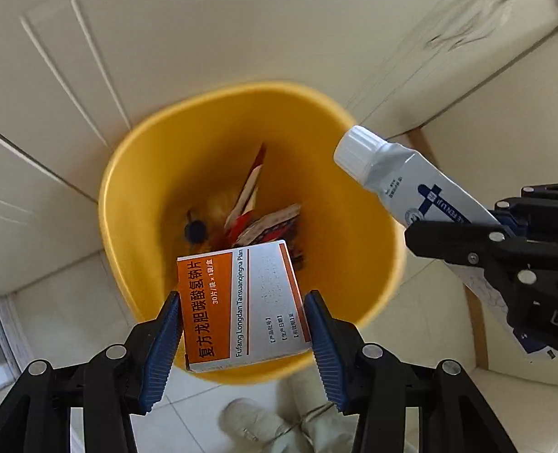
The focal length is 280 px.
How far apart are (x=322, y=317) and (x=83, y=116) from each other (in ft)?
0.56

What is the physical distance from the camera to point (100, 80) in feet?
0.36

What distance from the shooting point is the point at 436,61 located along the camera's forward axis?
9.47 inches

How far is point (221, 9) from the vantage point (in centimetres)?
10.4

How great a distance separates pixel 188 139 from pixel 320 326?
177 millimetres

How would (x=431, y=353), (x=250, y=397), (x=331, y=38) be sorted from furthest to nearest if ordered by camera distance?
(x=431, y=353)
(x=250, y=397)
(x=331, y=38)

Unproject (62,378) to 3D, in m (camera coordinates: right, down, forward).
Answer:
(-0.061, 0.045, 0.054)

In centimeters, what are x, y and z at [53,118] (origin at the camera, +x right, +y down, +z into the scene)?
(-12.8, -6.4, 11.3)

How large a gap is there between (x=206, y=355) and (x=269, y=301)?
3.2 cm

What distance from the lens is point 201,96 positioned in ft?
0.56

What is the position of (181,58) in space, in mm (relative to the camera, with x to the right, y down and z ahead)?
(-51, -94, 128)

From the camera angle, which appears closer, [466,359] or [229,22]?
[229,22]

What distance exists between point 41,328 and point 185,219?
58.8 cm

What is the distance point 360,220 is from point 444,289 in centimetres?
78.3

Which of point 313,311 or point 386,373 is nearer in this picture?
point 386,373

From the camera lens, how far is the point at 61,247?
0.35 metres

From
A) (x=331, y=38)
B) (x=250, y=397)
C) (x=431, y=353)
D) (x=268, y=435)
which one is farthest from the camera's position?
(x=431, y=353)

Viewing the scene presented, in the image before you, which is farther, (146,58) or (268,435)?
(268,435)

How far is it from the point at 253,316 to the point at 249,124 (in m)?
0.17

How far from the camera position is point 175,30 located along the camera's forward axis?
0.344 feet

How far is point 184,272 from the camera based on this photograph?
4.30 inches

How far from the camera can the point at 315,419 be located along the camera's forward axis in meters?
0.57

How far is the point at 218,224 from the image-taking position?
0.37m
